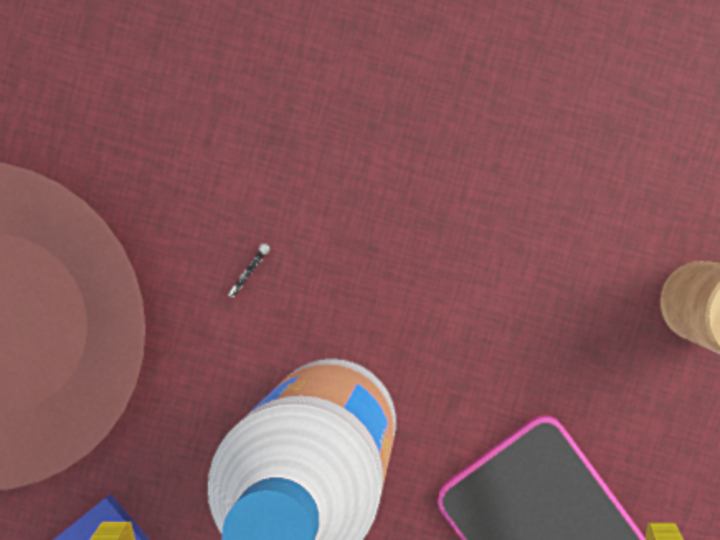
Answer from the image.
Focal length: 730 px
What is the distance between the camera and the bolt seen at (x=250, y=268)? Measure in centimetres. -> That's 38.3 centimetres.
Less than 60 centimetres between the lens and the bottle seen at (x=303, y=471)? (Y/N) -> Y.
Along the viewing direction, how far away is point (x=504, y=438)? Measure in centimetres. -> I'd estimate 37.8 centimetres.
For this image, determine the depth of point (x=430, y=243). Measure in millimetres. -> Somewhere near 376 millimetres.
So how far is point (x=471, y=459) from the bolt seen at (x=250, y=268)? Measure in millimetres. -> The distance is about 151 millimetres.
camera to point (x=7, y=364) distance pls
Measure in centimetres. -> About 40.0 centimetres from the camera.
